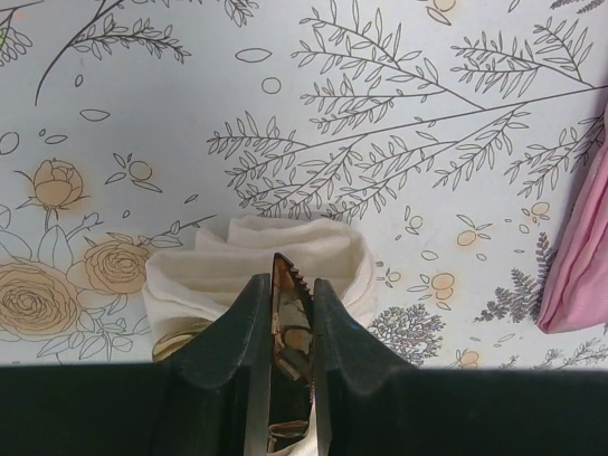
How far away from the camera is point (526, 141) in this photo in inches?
6.80

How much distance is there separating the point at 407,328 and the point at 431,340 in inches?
0.70

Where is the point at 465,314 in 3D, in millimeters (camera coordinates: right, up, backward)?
(80, -43, -217)

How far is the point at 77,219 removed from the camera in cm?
16.1

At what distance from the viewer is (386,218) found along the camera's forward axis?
18.1 centimetres

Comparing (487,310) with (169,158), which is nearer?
(169,158)

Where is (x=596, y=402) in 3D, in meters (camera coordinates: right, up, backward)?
(0.022, -0.013, -0.032)

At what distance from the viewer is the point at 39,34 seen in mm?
129

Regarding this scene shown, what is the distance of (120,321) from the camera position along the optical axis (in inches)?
7.38

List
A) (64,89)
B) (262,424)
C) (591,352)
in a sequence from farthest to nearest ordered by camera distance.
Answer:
(591,352) > (64,89) > (262,424)

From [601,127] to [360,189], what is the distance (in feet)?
0.326

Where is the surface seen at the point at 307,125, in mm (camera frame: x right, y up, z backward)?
(1, 36, -156)

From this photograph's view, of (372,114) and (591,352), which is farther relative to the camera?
(591,352)

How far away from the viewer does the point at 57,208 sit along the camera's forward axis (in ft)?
0.517

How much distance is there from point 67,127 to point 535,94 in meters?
0.166

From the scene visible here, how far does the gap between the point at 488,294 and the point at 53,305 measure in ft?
0.645

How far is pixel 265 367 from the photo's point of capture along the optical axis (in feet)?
0.313

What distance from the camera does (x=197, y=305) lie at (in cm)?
16.4

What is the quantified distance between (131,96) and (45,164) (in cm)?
4.0

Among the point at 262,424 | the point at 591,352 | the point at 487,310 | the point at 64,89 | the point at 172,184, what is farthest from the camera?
the point at 591,352

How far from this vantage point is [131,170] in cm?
15.4

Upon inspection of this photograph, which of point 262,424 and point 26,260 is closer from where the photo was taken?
point 262,424
